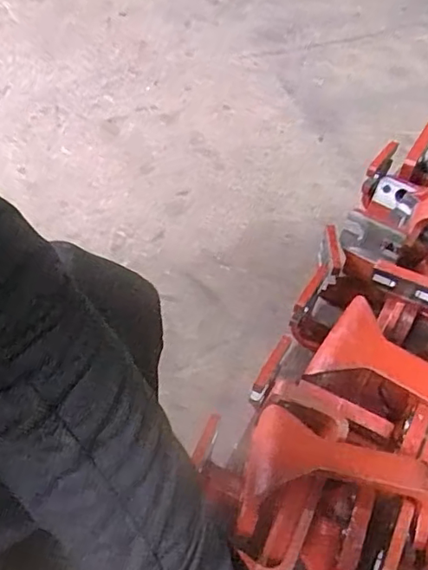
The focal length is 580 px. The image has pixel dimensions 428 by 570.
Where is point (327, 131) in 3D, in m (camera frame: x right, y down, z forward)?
(0.208, -0.281, 1.126)

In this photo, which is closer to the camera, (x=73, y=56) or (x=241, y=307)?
(x=241, y=307)

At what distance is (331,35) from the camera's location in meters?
1.323

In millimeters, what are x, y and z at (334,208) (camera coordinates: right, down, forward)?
(200, -125, 997)

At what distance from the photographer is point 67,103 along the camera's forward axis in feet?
3.812

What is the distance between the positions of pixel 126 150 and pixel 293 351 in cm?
52.9

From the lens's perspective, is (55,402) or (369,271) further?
(369,271)

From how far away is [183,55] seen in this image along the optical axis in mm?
1329

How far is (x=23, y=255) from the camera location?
22.1 centimetres

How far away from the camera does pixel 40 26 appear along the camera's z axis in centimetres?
135.4

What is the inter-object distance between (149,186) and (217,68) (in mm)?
414

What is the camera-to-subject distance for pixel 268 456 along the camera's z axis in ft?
1.641

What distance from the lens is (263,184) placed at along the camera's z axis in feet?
3.396

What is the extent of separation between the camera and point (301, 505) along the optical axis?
51.4 cm

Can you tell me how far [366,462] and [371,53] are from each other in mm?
1038

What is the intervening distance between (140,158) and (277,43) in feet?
1.754

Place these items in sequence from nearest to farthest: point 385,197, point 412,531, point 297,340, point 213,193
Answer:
point 412,531, point 297,340, point 385,197, point 213,193

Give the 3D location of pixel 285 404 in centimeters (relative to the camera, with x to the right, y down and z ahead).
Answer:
(6.7, 11.2, 54.2)

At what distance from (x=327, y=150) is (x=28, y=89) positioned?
614 mm

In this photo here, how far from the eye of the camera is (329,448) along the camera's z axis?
1.634 ft

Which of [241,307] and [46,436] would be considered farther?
[241,307]

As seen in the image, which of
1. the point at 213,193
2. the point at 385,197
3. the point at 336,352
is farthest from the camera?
the point at 213,193

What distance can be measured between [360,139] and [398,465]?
77.3cm
